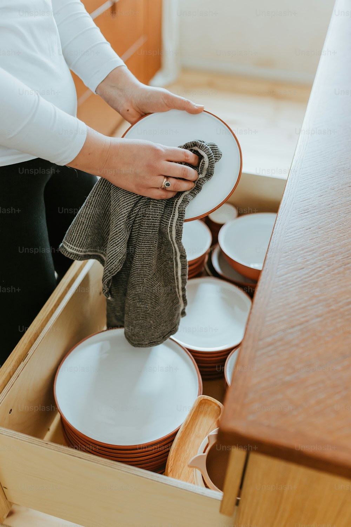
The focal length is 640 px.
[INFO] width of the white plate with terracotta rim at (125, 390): 266 millimetres
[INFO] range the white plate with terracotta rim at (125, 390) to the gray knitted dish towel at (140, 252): 271 millimetres
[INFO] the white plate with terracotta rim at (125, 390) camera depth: 1153 millimetres
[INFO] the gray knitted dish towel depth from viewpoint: 1047 millimetres
